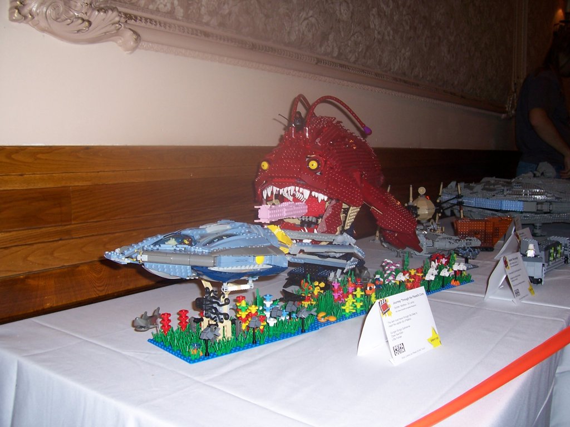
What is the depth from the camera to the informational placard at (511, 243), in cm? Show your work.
Edge pixels: (496, 259), (528, 227)
Real size across the view ~ 13.1 cm
Size in the image = sqrt((528 - 496)**2 + (259 - 227)**2) = 45 px
Focal length ~ 560 px
Depth = focal length * real size / size in the image = 560 * 13.1 / 45 = 163.0 cm
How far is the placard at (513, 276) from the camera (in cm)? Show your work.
Edge pixels: (485, 292), (534, 292)
Real size across the view ~ 10.3 cm
Size in the image = 534 - 485 = 49 px
Depth = focal length * real size / size in the image = 560 * 10.3 / 49 = 117.7 cm
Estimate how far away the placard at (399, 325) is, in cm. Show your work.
Edge pixels: (356, 354), (437, 329)
Real size across the view ~ 13.0 cm
Size in the image = sqrt((437 - 356)**2 + (354 - 329)**2) = 85 px
Depth = focal length * real size / size in the image = 560 * 13.0 / 85 = 85.6 cm
